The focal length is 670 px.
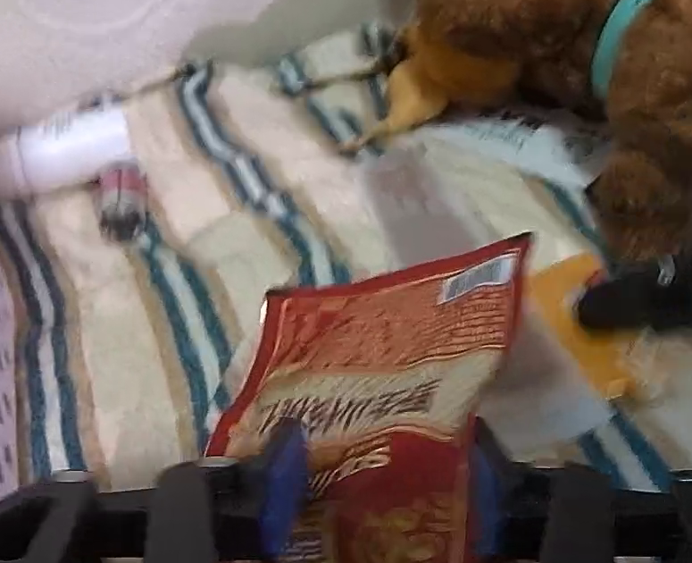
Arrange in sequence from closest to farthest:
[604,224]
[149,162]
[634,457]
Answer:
1. [634,457]
2. [604,224]
3. [149,162]

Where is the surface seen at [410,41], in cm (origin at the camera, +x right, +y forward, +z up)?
(3.5, 35.4, 13.3)

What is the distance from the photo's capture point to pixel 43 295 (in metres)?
0.259

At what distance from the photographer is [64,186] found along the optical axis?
0.987 feet

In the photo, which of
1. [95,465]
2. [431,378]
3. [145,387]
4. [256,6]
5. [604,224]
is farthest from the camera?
[256,6]

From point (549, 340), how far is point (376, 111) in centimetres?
18.3

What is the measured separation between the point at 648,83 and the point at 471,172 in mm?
94

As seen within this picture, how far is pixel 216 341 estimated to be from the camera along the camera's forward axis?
0.759ft

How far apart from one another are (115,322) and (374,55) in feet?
0.705

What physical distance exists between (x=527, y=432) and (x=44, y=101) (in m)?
0.291

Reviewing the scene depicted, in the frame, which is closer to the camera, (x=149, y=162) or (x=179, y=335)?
(x=179, y=335)

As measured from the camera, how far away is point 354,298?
17.1 cm

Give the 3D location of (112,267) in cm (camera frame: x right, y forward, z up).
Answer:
(-9.7, 26.9, 0.6)

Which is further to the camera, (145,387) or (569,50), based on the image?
(569,50)

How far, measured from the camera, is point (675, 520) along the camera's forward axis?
0.083m

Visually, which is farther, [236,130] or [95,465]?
[236,130]

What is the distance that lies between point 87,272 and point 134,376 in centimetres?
6.7

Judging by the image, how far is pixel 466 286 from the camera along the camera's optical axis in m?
0.157

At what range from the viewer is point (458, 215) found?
0.901 feet

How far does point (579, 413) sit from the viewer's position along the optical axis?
0.181 meters

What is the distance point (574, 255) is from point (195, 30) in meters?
0.238

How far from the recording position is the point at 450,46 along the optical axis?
0.289 meters

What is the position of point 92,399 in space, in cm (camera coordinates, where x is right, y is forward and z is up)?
(-8.8, 21.8, -4.1)
